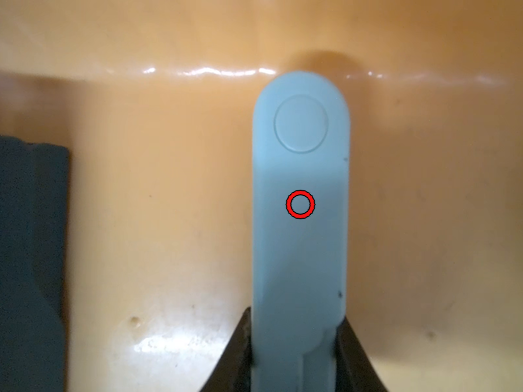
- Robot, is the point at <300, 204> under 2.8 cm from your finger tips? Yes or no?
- no
